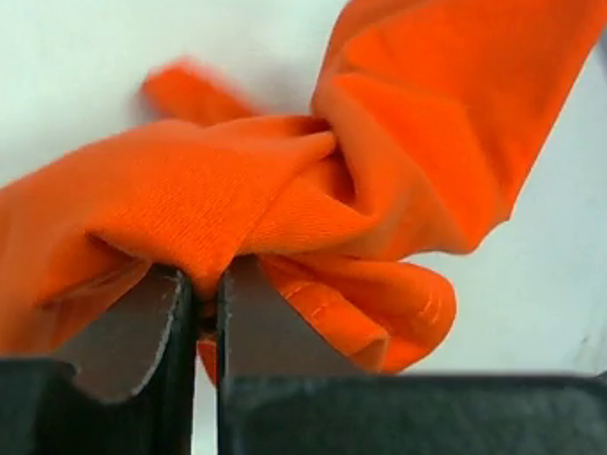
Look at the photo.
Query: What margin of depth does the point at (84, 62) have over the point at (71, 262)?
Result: 33.1 cm.
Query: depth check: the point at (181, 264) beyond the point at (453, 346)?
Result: No.
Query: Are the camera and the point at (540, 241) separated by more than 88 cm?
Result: No.
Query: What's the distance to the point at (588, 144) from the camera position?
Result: 71.0 cm.
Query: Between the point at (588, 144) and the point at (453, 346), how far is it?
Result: 28.7 cm.
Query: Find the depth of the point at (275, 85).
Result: 53.2 cm.
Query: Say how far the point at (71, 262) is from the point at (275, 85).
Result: 42.5 cm.
